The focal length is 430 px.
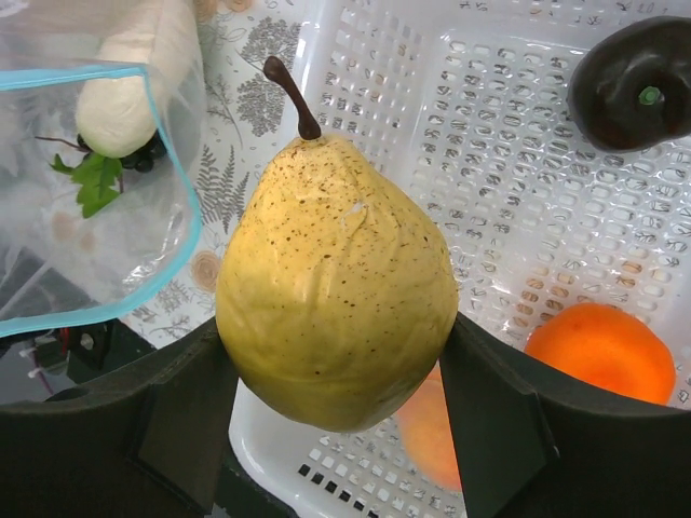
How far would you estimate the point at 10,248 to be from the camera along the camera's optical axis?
0.524 m

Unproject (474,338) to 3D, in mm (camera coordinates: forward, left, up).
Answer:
(112, -34, -20)

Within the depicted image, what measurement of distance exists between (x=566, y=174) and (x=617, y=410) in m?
0.235

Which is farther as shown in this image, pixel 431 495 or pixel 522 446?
pixel 431 495

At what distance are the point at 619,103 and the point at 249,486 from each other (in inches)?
17.32

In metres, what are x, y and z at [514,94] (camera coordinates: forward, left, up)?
(0.266, -0.106, 0.107)

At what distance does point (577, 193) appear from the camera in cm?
26.0

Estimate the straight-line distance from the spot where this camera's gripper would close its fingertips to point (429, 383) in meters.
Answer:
0.144

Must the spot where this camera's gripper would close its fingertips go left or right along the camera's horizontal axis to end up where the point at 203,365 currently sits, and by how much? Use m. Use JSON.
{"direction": "left", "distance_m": 0.034}

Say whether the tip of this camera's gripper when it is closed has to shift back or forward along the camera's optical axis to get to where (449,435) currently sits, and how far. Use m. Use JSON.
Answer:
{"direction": "forward", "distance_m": 0.095}

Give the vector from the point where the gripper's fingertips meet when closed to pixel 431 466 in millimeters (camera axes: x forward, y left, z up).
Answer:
(103, -53, -103)

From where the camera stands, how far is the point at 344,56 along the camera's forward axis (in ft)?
0.736

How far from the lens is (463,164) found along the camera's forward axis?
0.285 metres

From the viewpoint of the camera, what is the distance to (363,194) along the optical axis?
10.2cm

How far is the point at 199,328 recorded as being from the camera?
4.72 inches

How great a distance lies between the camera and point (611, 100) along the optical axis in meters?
0.195

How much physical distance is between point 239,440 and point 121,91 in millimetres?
252

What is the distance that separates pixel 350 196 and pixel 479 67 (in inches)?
8.71

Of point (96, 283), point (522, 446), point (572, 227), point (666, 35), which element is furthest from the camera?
point (96, 283)

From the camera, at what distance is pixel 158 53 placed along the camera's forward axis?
0.960 feet

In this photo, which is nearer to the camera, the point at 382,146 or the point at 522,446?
the point at 522,446

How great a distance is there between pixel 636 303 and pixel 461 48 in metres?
0.195

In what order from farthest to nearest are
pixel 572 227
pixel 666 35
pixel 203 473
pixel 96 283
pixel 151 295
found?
1. pixel 96 283
2. pixel 572 227
3. pixel 151 295
4. pixel 666 35
5. pixel 203 473

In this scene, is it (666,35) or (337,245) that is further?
(666,35)

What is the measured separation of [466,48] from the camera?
27.3 cm

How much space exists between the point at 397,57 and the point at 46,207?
0.448 meters

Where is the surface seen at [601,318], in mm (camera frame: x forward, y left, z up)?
(226, -137, -30)
